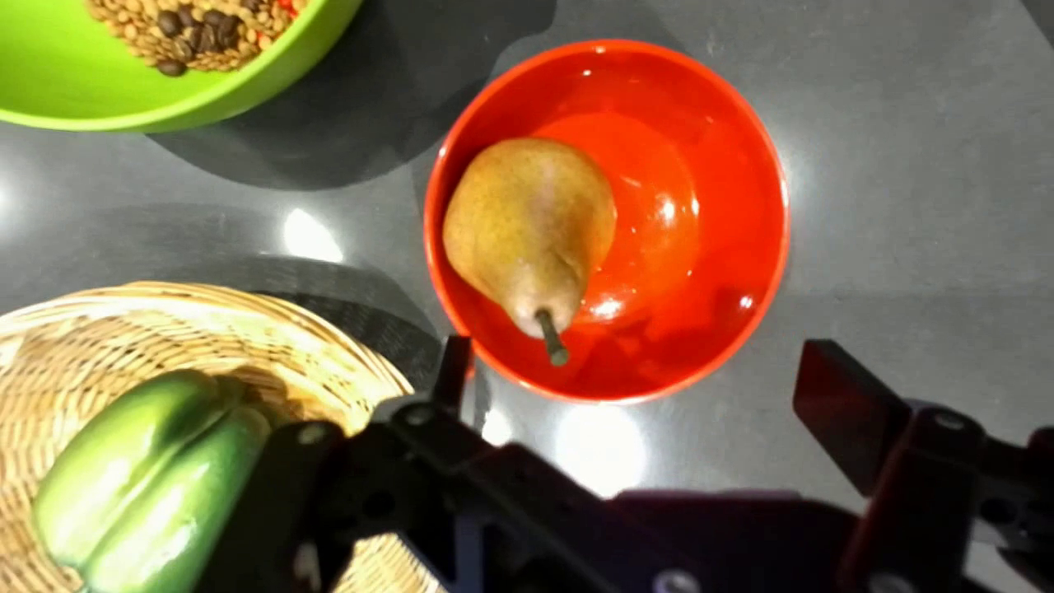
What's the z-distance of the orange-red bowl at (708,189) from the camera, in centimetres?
26.8 cm, roughly.
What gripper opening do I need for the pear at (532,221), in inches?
Best guess: 2.3 in.
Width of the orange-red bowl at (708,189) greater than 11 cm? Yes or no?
yes
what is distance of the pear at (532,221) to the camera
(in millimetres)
192 mm, roughly.
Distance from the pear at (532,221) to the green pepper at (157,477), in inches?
Roughly 6.5 in in a straight line.
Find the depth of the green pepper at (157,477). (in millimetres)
About 219 mm.
